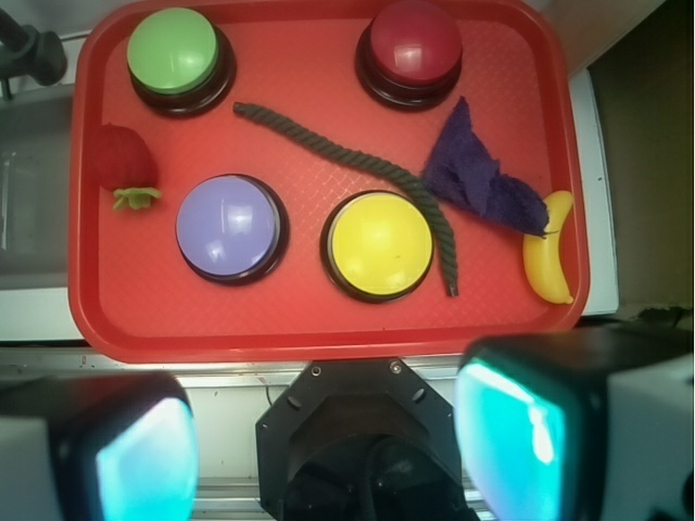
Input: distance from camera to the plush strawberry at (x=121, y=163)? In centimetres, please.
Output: The plush strawberry at (x=121, y=163) sits about 25.3 cm away.
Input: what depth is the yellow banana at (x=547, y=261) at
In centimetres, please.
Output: That's 27.2 cm.
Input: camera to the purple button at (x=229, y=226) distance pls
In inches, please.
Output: I'd estimate 10.1 in.
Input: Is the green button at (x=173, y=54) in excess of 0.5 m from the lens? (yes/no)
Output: No
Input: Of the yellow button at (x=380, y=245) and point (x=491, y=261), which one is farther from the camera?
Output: Point (x=491, y=261) is farther.
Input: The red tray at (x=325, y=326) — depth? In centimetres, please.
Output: Close to 28.9 cm.
